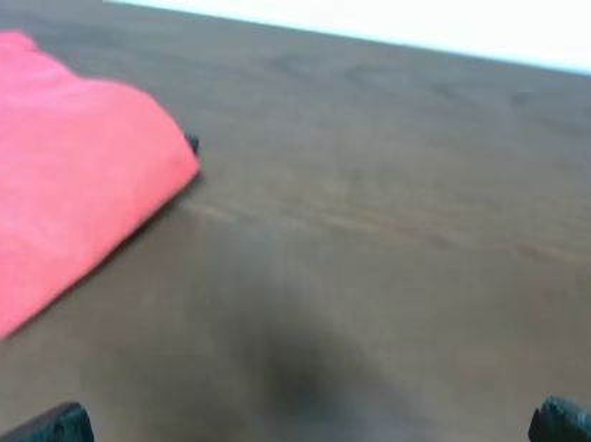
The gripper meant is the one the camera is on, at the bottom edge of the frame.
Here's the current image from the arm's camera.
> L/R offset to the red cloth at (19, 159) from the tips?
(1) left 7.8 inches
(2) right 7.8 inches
1
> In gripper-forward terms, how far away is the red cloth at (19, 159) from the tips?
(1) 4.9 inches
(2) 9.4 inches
2
